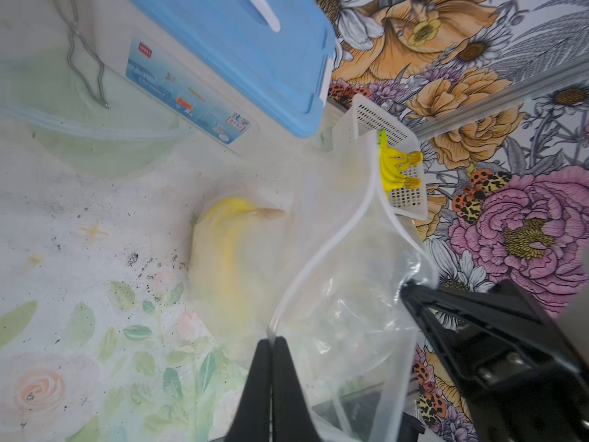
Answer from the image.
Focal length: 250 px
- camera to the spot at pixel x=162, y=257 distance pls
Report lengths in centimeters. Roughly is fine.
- About 36 cm.
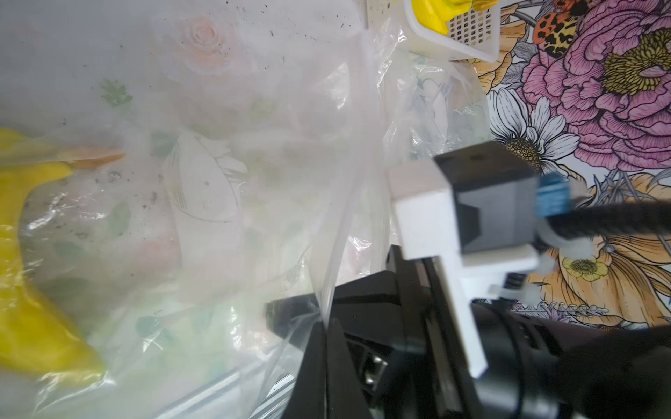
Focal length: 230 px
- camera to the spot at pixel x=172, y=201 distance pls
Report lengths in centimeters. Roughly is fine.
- About 25 cm.
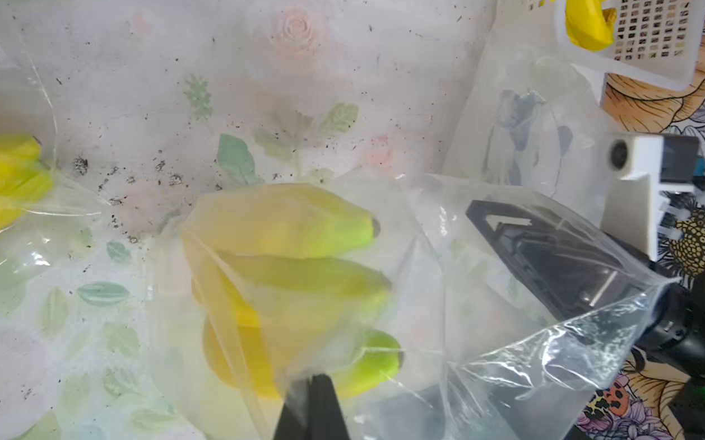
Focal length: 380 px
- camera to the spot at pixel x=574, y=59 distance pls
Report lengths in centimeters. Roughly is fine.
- About 42 cm.
